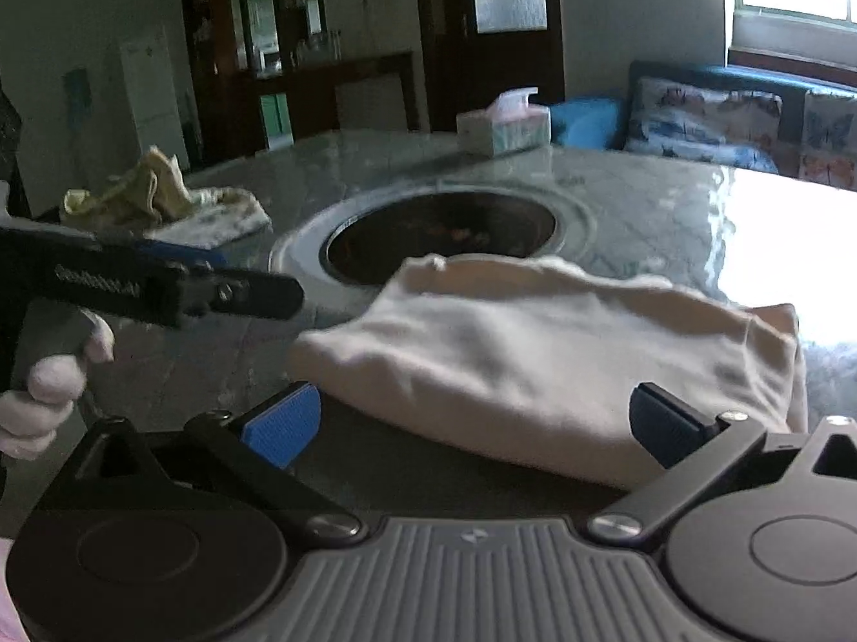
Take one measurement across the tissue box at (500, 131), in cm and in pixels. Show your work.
True span ≈ 14.2 cm
Endpoints: (458, 135), (550, 128)
Span in pixels = √((550 - 458)² + (135 - 128)²) = 92 px
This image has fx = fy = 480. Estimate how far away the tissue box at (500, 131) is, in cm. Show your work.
Depth = focal length · true span / span in pixels = 480 · 14.2 / 92 = 74.1 cm
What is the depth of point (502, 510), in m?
0.19
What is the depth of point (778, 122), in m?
1.51
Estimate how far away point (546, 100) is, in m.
2.37
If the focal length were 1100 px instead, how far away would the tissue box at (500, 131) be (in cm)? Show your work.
Depth = focal length · true span / span in pixels = 1100 · 14.2 / 92 = 169.8 cm
